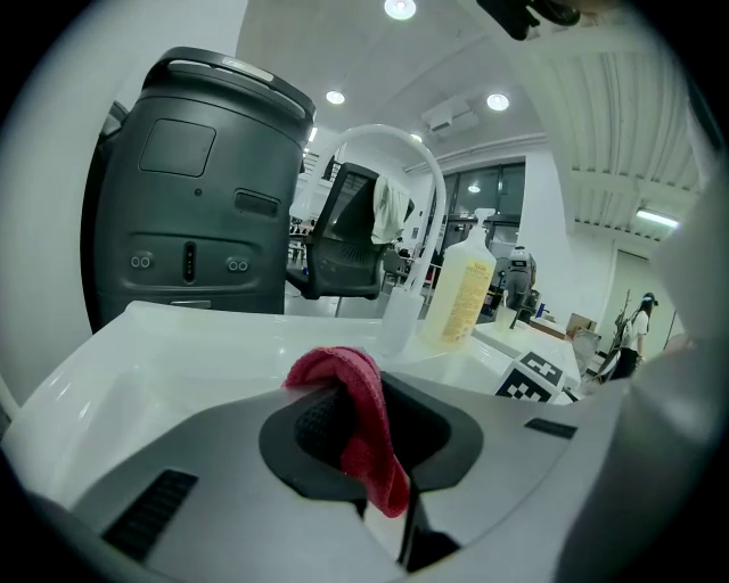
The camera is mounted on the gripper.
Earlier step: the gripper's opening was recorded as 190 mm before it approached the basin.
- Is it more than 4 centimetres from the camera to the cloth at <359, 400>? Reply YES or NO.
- YES
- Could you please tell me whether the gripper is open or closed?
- Closed on something
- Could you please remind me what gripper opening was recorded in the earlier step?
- The recorded gripper opening was 190 mm.
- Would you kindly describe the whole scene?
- A gripper is holding a red cloth in front of a glossy white sink-like basin with a tall curved faucet and a pump bottle of yellowish liquid beside it. Behind it are a large dark machine-like unit and a black office chair with a light cloth draped over it. People and black-and-white patterned markers can be seen on the right side of the bright, white-walled room.
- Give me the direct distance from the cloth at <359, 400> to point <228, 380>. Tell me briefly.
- Roughly 18.2 centimetres in a straight line.
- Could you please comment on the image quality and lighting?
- The room is brightly lit by ceiling lights, and the wide fisheye view is distorted with dark corners.
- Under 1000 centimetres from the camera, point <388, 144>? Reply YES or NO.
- YES
